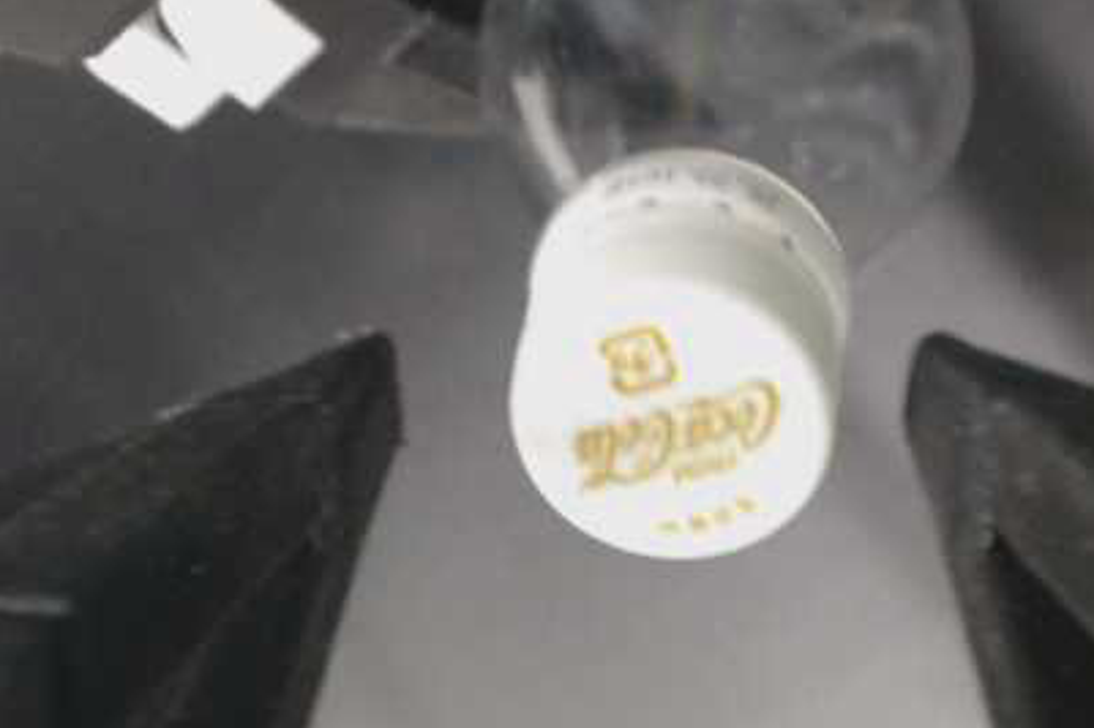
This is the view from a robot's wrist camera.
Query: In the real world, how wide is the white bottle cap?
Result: 3.0 cm
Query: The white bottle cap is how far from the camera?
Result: 16.2 cm
